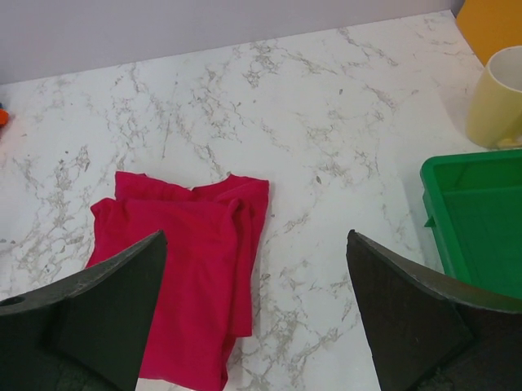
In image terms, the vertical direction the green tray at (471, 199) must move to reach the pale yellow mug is up.
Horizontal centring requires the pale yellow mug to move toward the left.
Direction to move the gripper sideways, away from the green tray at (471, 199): left.
